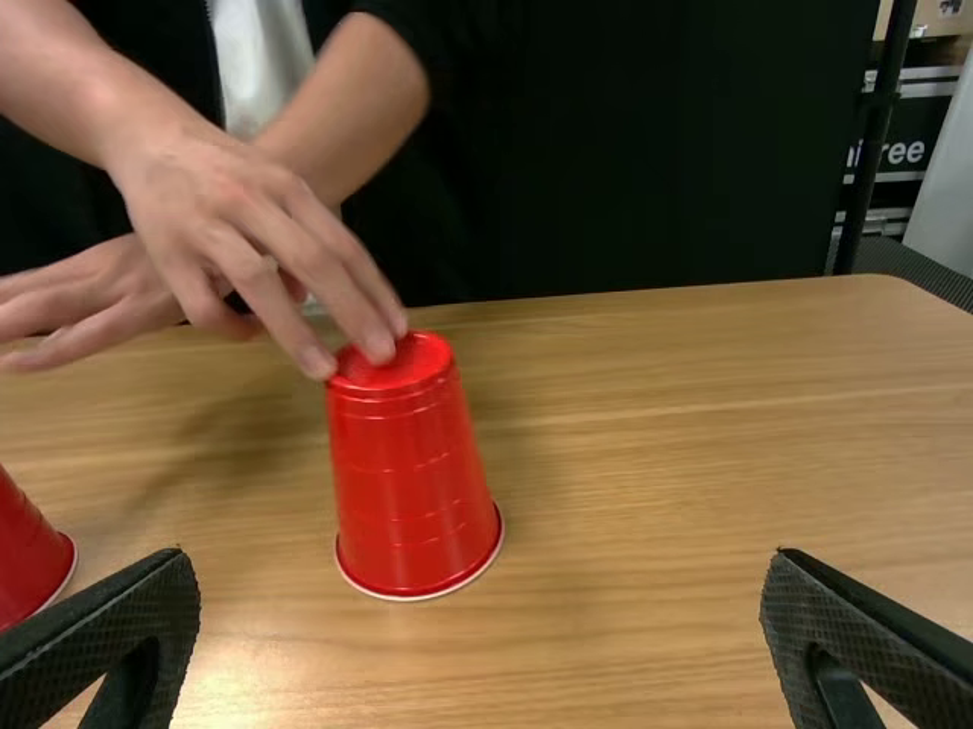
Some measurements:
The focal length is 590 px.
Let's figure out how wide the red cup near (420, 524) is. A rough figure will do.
Looks like 7 cm.
